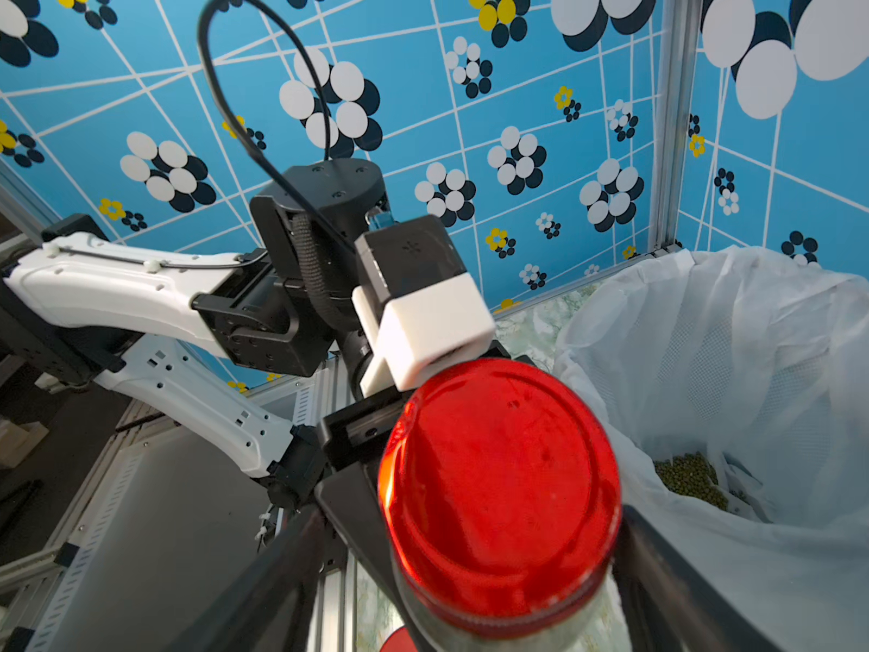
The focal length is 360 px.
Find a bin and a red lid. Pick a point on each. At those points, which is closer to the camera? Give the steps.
Bin: at (761, 368), depth ≈ 34.6 cm
Red lid: at (503, 496), depth ≈ 8.0 cm
Compare the depths: 8.0 < 34.6
Closer: red lid
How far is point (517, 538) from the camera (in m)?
0.075
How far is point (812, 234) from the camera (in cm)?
49.9
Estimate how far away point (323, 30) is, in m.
0.482
